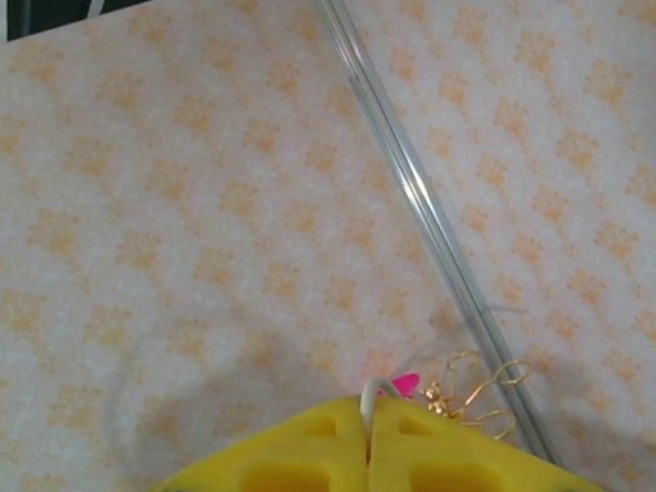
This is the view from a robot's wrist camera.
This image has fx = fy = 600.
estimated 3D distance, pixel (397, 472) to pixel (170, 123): 754 mm
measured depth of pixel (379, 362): 886 mm
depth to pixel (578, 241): 742 mm
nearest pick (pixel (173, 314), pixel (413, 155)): pixel (173, 314)
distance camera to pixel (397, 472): 70 mm
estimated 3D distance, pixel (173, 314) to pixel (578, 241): 514 mm
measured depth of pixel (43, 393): 690 mm
